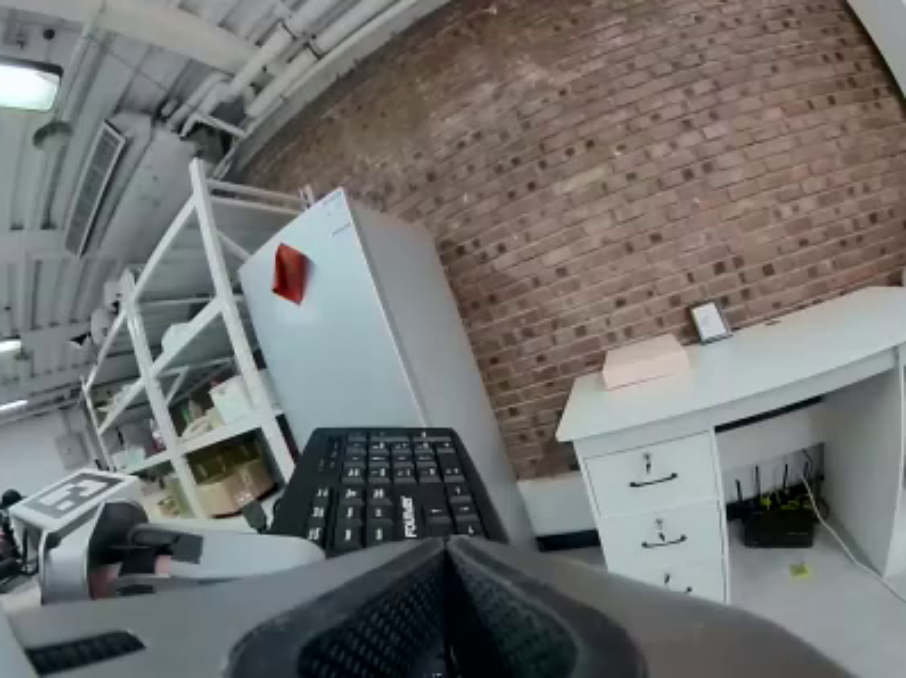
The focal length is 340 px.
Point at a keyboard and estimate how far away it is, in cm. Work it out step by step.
Pixel: (365, 488)
Endpoints: (285, 491), (483, 491)
Apparent span = 483 − 285 = 198 px
True span ≈ 14.7 cm
Depth = focal length × true span / apparent span = 340 × 14.7 / 198 = 25.2 cm
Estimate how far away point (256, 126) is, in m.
1.505
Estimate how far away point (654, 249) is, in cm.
109.3
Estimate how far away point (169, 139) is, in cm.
133.7
